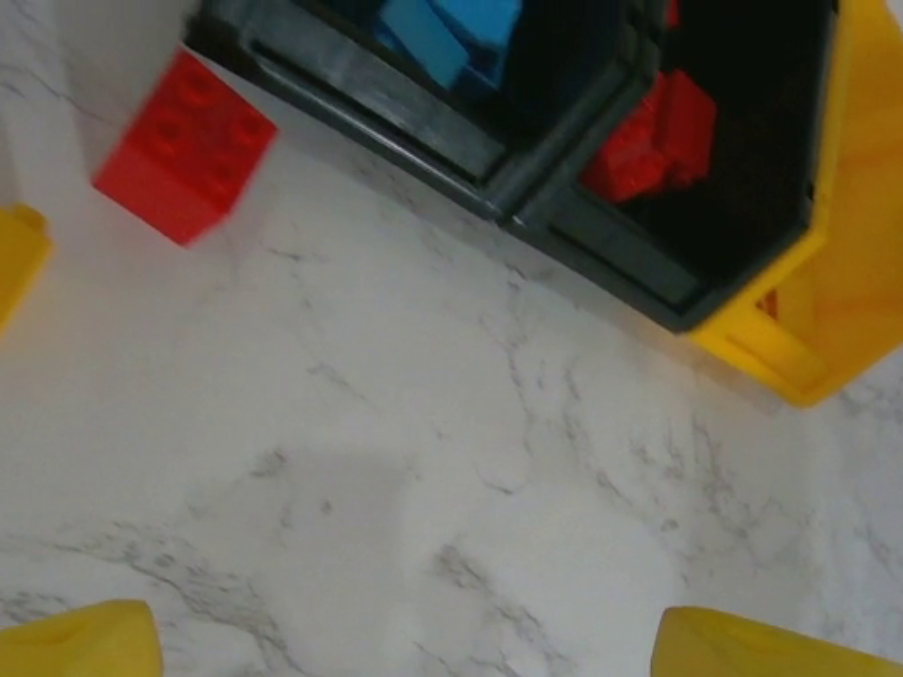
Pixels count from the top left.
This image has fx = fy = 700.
Judging by the photo, is the red brick at column 185, row 146 more to the left or more to the right than the containers at column 365, row 114?
Answer: Left
Moving forward 20 inches, would the gripper's fingertips stop short of the containers at column 365, row 114? Yes or no?
Answer: No
Would a 9 inches advance along the gripper axis move the fingertips beyond the level of the red brick at column 185, row 146? Yes or no?
Answer: Yes
